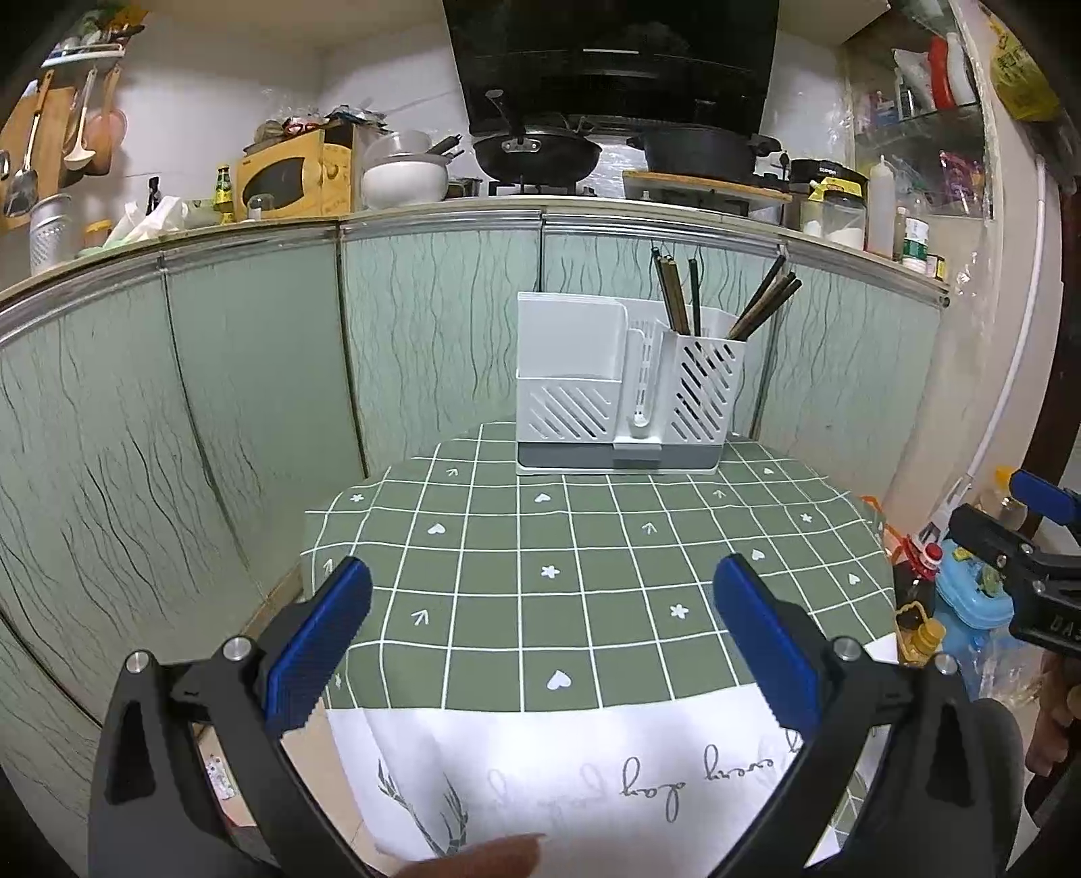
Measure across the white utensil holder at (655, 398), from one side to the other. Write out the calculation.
Physical size ≈ 19.1 cm
Edges: (628, 468), (632, 299)
Size in pixels = √((632 - 628)² + (468 - 299)²) = 169 px
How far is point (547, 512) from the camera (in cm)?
39.3
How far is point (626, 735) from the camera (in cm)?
20.1
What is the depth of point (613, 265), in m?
0.690
